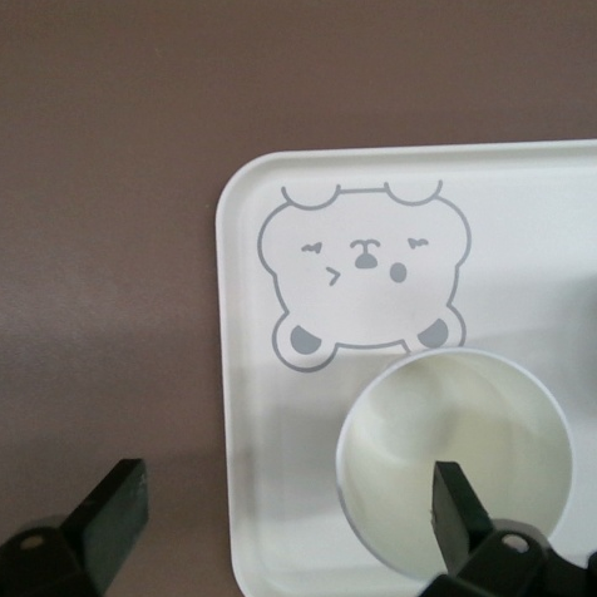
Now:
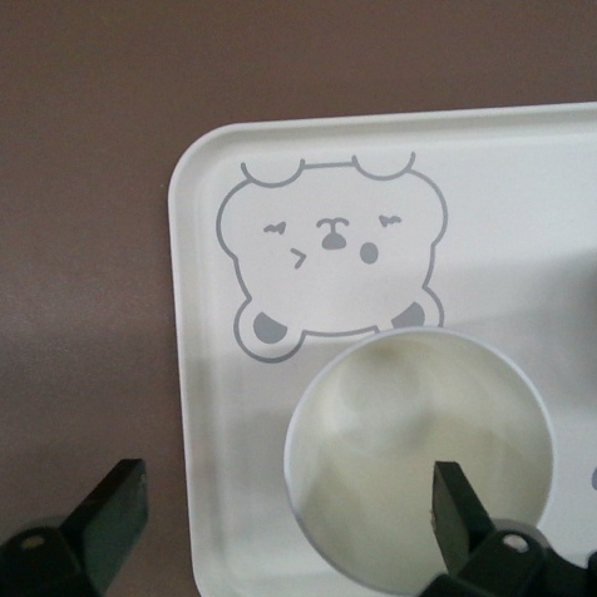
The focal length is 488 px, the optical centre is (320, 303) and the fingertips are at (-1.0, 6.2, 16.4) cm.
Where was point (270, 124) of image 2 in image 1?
[310, 153]
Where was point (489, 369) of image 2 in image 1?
[512, 383]
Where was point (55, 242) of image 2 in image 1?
[107, 257]
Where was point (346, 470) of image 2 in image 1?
[377, 472]
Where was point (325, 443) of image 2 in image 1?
[357, 448]
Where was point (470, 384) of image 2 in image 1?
[492, 396]
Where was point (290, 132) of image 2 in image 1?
[328, 160]
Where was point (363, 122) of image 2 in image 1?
[395, 152]
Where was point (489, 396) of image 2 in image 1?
[510, 408]
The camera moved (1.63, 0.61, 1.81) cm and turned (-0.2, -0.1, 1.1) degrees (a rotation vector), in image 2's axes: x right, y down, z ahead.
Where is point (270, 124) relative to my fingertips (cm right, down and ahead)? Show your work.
Match in image 1: (310, 153)
Lens distortion: small
Corrected for the turn = (310, 153) rotated by (0.2, 0.1, -1.1) degrees = (308, 151)
Parallax in x = 308 - 270 = 38 px
Pixels from centre = 308 - 320 = -12 px
Depth = (focal length · move right - pixels from centre · move ahead) / parallax = (488 · 1.63 - (-12) · 1.81) / 38 = (795.44 - (-21.72)) / 38 = 817.16 / 38 = 21.5 cm
Right of the camera = (x - centre x) · depth / focal length = (270 - 320) · 21.5 / 488 = -2.2 cm
Down from the camera = (y - centre y) · depth / focal length = (124 - 303) · 21.5 / 488 = -7.9 cm
Offset = (right, down, depth) - fingertips = (-2.2, -7.9, 21.5) - (-1.0, 6.2, 16.4) = (-1.2, -14.1, 5.1) cm
Between the fingers? no
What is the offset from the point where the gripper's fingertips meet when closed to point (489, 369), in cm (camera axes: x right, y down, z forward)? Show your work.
Match in image 1: (512, 383)
Lens distortion: small
Corrected for the turn = (512, 383) rotated by (0.2, 0.1, -1.1) degrees = (514, 378)
Parallax in x = 514 - 489 = 25 px
Pixels from centre = 514 - 320 = 194 px
Depth = (focal length · move right - pixels from centre · move ahead) / parallax = (488 · 1.63 - 194 · 1.81) / 25 = (795.44 - 351.14) / 25 = 444.3 / 25 = 17.8 cm
Right of the camera = (x - centre x) · depth / focal length = (489 - 320) · 17.8 / 488 = 6.2 cm
Down from the camera = (y - centre y) · depth / focal length = (369 - 303) · 17.8 / 488 = 2.4 cm
Offset = (right, down, depth) - fingertips = (6.2, 2.4, 17.8) - (-1.0, 6.2, 16.4) = (7.2, -3.8, 1.4) cm
Between the fingers? no
